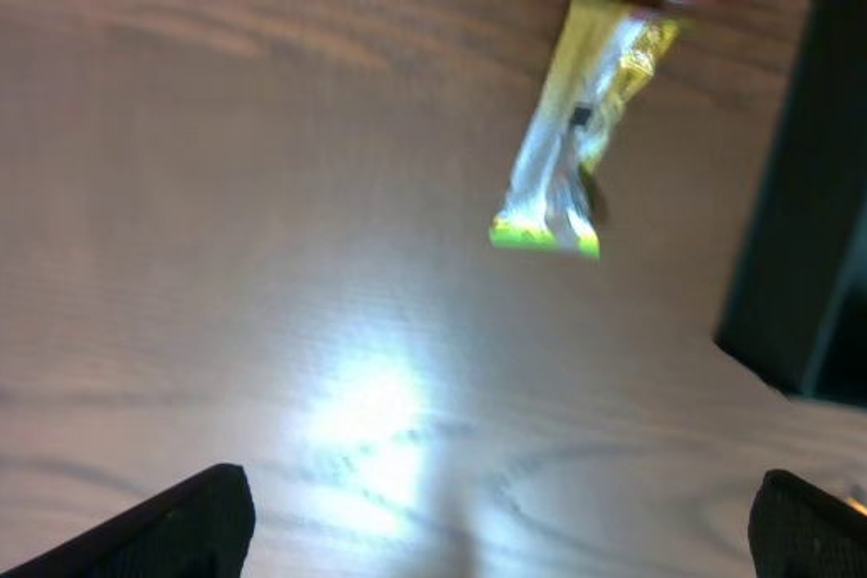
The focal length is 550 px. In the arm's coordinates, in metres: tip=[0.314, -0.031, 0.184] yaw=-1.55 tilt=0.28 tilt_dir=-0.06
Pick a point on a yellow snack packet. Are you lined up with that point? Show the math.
Yellow snack packet: pixel (615, 41)
Spot straight below the gripper: (487, 301)
Offset right in the image ≈ 0.053 m
Offset up in the image ≈ 0.119 m
Image right, in the arm's axes = (cos(yaw), sin(yaw)) = (cos(-1.55), sin(-1.55)) = (0.021, -1.000)
Image up, in the arm's axes = (-sin(yaw), cos(yaw)) = (1.000, 0.021)
Move = offset right × image right + offset up × image up = 0.053 × (0.021, -1.000) + 0.119 × (1.000, 0.021) = (0.120, -0.051) m
New position = tip + move = (0.314, -0.031) + (0.120, -0.051) = (0.434, -0.082) m
Distance to move = √(0.120² + (-0.051)²) = 0.130 m
Lined up (within 0.02 m)? 0.130 ≥ 0.02, so no
